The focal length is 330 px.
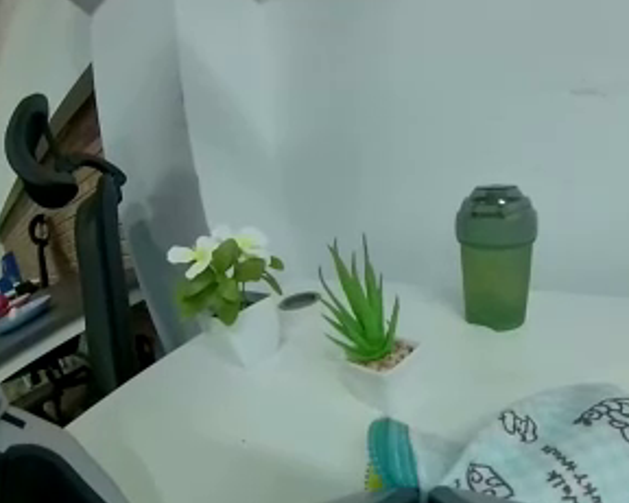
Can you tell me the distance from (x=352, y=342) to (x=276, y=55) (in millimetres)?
626

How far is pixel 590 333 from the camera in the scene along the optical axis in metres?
0.256

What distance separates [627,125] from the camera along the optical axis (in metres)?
0.319

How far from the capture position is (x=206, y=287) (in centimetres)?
31.6

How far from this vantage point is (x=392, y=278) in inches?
24.40

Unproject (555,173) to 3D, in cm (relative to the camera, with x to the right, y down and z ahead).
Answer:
(33.6, -13.2, 39.9)

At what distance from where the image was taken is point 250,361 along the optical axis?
355mm

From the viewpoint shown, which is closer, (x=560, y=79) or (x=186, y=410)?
(x=186, y=410)

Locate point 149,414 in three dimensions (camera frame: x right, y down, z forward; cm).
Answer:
(-17.8, 15.4, 31.8)

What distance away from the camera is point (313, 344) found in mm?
382

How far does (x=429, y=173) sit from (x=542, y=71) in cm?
23.4

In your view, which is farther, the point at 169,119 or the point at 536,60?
the point at 169,119

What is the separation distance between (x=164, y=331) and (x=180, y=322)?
11.5 centimetres

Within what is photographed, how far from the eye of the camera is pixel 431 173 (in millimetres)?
524

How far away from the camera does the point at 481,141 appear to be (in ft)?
1.511

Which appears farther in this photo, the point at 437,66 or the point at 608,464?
the point at 437,66

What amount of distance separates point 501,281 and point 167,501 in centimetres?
35.0

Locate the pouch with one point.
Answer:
(592, 451)
